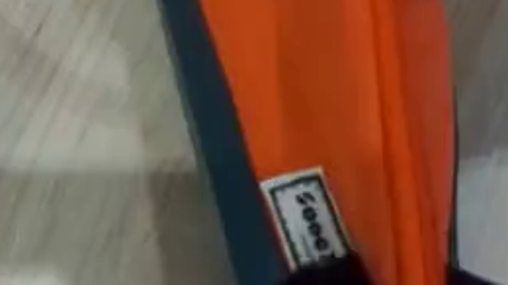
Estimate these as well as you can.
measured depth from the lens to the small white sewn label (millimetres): 186
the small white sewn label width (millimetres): 16
